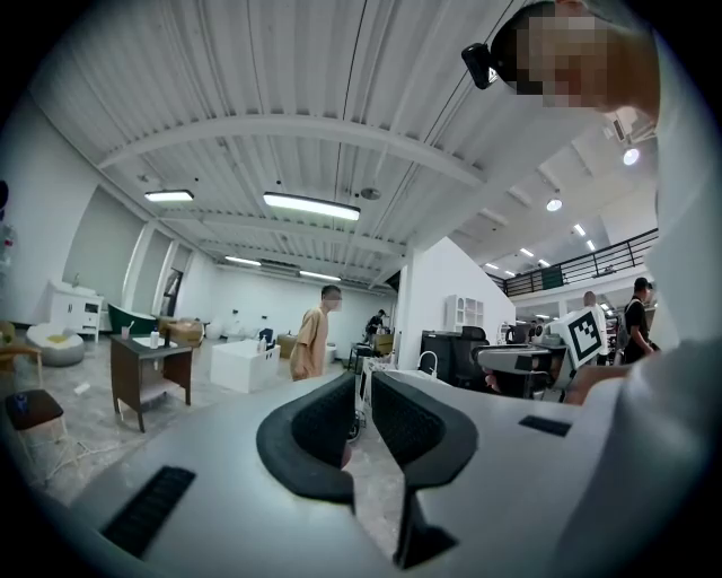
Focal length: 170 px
Q1. Tell me how far into the scene pixel (x=416, y=296) sits, measured from the camera. Answer in feet. Digits only.
A1. 8.4

Q2. How far is pixel (x=228, y=157) from where the picture was taken in feet? Digits only.
A2. 4.6

Q3. For my depth test, please say which of pixel (x=247, y=281) and pixel (x=482, y=288) is the farther object.
A3. pixel (x=247, y=281)

Q4. Where along the depth axis is pixel (x=261, y=323), counting from the camera in feet? Digits only.
A4. 16.1

Q5. how far away is pixel (x=261, y=323) from pixel (x=403, y=343)
Answer in feet. Digits only.
A5. 14.9

Q6. Where along the depth axis is pixel (x=403, y=343), counting from the camera in feet? Digits only.
A6. 8.1

